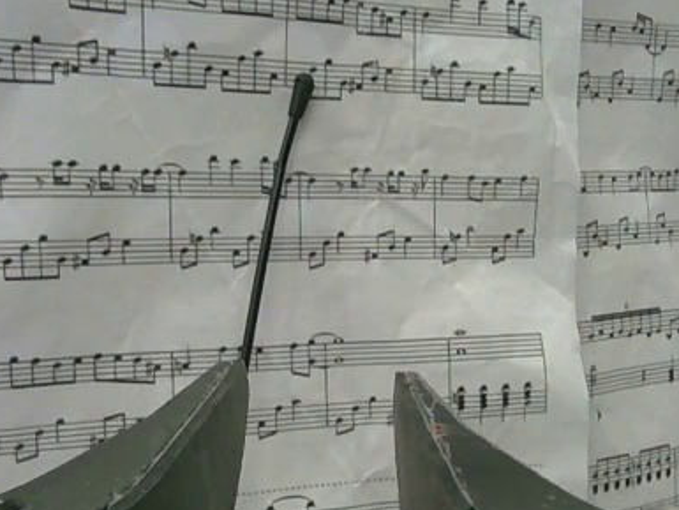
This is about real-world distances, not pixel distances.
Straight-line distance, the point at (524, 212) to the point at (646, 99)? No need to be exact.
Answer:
61 mm
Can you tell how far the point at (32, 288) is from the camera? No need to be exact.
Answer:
173 mm
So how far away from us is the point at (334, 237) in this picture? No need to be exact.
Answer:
198 mm
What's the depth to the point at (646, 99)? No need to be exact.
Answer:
234 mm
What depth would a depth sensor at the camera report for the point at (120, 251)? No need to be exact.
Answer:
179 mm
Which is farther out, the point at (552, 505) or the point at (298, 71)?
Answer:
the point at (298, 71)
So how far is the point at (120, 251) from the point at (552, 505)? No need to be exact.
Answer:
135 mm
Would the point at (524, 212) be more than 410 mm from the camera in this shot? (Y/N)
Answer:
N
